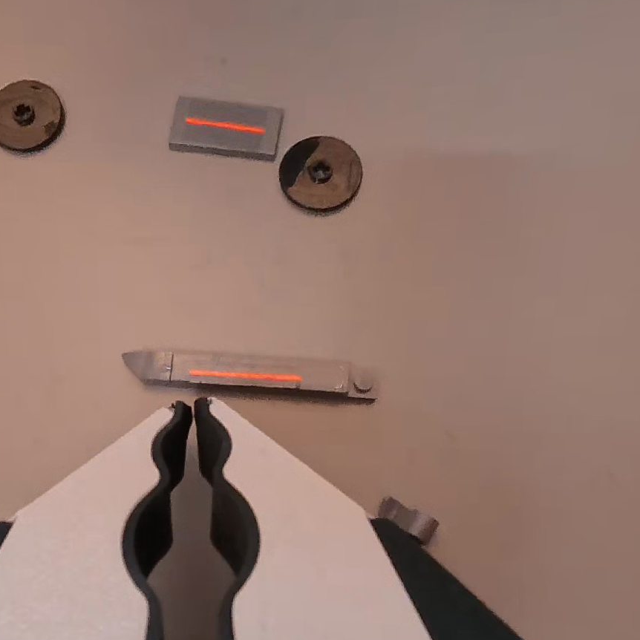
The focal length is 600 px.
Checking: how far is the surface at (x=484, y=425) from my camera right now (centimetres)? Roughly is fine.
17
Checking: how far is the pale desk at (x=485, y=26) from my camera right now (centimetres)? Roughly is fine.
22
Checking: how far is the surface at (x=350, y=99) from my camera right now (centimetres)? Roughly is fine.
21
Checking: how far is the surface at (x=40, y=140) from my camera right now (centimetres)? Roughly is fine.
19
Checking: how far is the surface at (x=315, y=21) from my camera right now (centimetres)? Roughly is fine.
22
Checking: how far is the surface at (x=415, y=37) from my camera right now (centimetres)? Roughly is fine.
22
